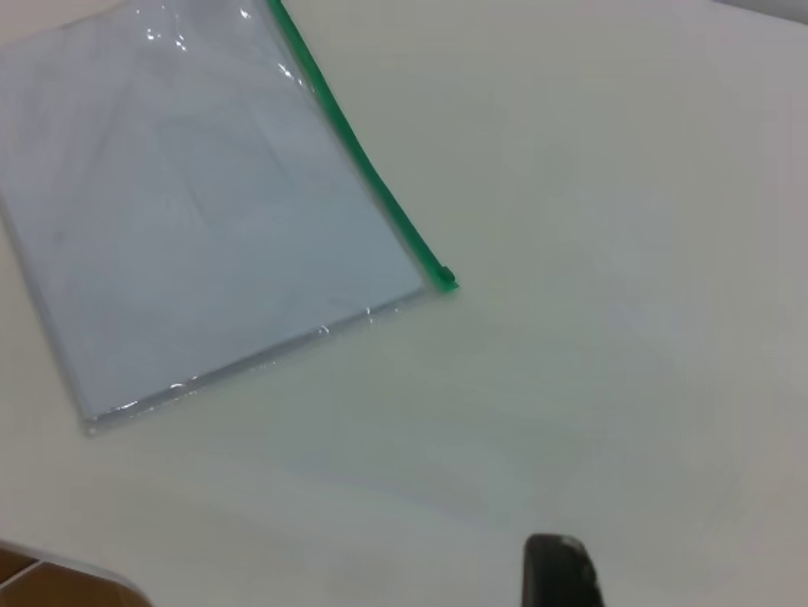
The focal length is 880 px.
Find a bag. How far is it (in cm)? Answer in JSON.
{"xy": [207, 218], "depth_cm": 57.0}
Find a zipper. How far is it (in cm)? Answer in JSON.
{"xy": [356, 160], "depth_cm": 60.2}
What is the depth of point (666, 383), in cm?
53.6
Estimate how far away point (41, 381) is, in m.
0.506
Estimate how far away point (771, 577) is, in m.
0.482
